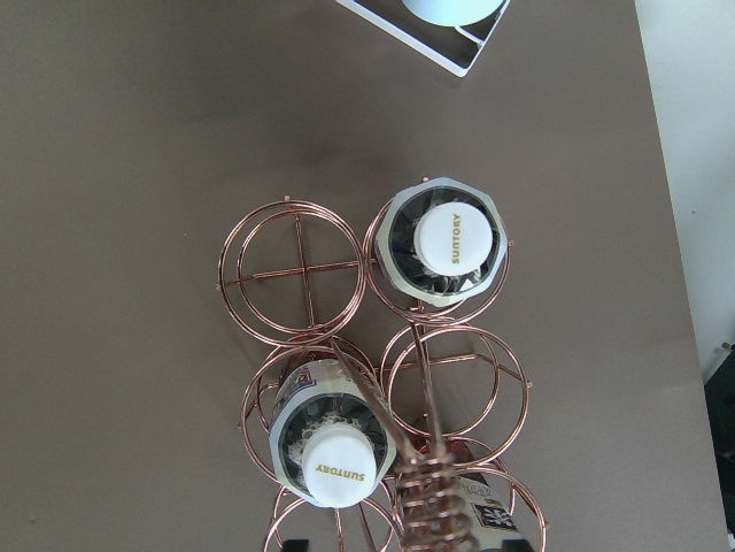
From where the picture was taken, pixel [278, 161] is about 426 millimetres away.
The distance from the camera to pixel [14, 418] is 421 millimetres.
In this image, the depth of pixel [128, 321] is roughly 423 millimetres.
